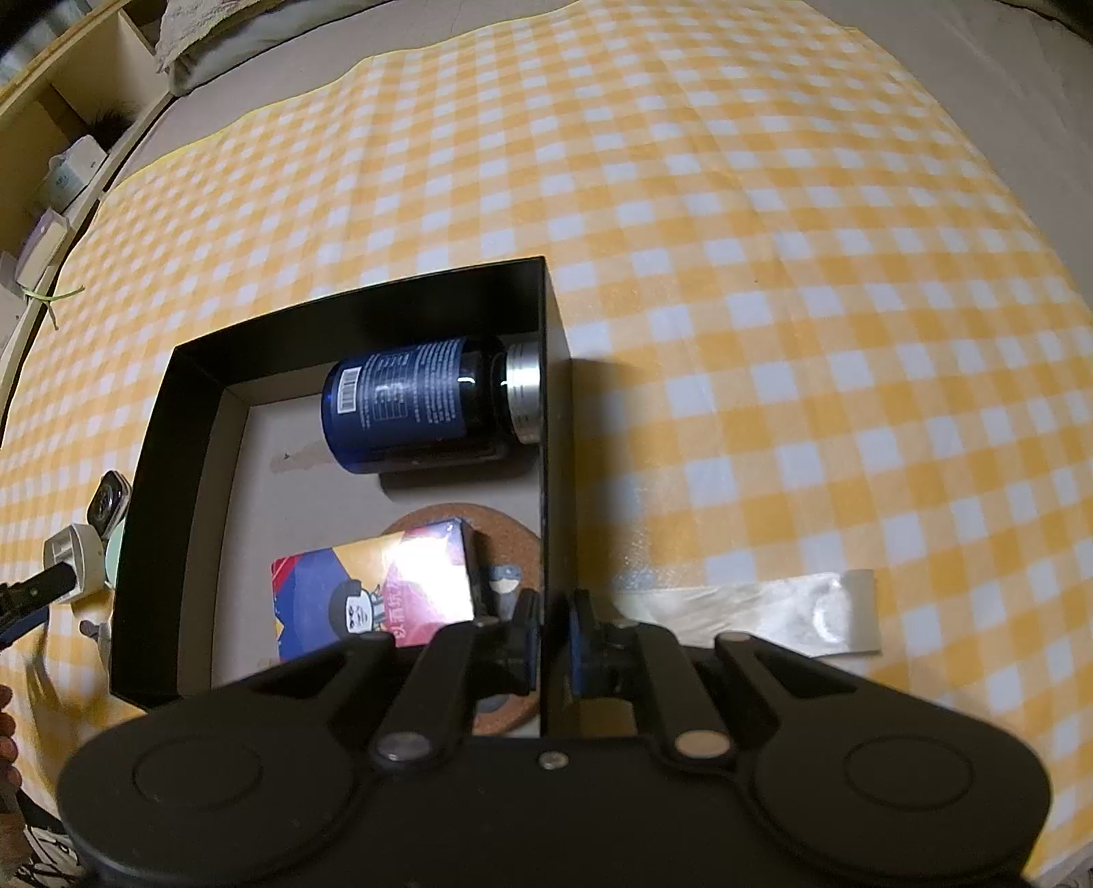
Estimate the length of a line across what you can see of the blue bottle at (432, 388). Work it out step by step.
True size ~ 4.9 cm
Opposite edges: (427, 342), (442, 467)
Size in the image = sqrt((442 - 427)**2 + (467 - 342)**2) = 126 px
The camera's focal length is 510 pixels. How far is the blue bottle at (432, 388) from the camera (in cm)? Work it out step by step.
Distance from the camera = focal length * true size / size in the image = 510 * 4.9 / 126 = 19.8 cm
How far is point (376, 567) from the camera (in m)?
0.182
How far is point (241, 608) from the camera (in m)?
0.216
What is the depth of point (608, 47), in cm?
32.5
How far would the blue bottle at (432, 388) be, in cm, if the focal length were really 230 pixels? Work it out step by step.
Distance from the camera = focal length * true size / size in the image = 230 * 4.9 / 126 = 8.9 cm
